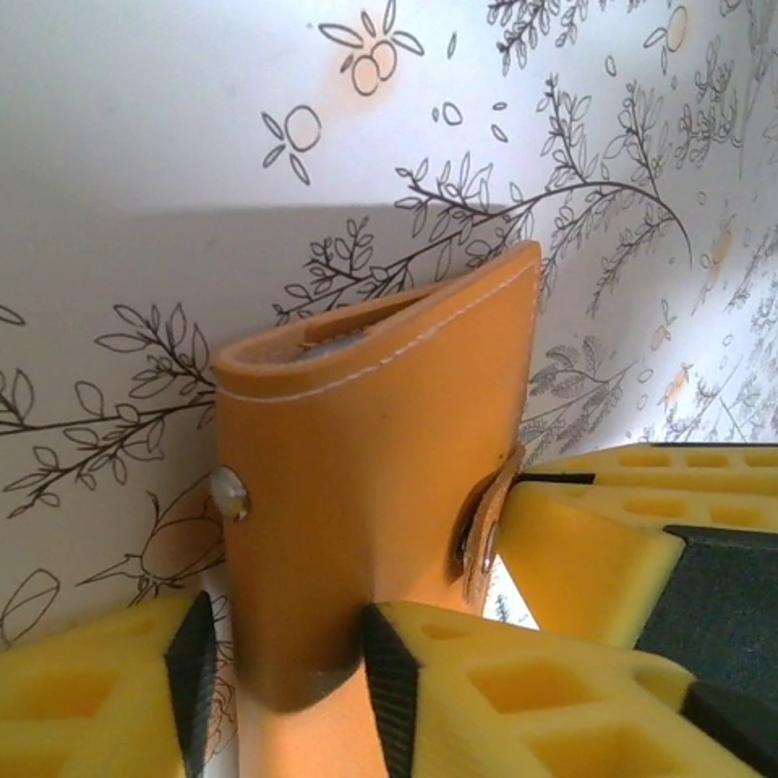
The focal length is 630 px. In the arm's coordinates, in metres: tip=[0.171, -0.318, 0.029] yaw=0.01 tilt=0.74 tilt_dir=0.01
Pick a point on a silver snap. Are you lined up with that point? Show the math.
Silver snap: at (230, 501)
Going straight down, the gripper lands at: (315, 621)
Gap right in the picture ≈ -0.014 m
Gap up in the picture ≈ 0.028 m
Picture right, in the arm's axes = (cos(yaw), sin(yaw)) = (cos(0.01), sin(0.01)) = (1.000, 0.010)
Picture up, in the arm's axes = (-sin(yaw), cos(yaw)) = (-0.010, 1.000)
Move = gap right × picture right + gap up × picture up = -0.014 × (1.000, 0.010) + 0.028 × (-0.010, 1.000) = (-0.014, 0.028) m
Target = tip + move = (0.171, -0.318) + (-0.014, 0.028) = (0.157, -0.290) m
Distance to move = √((-0.014)² + 0.028²) = 0.031 m
Lined up (within 0.02 m)? 0.031 ≥ 0.02, so no
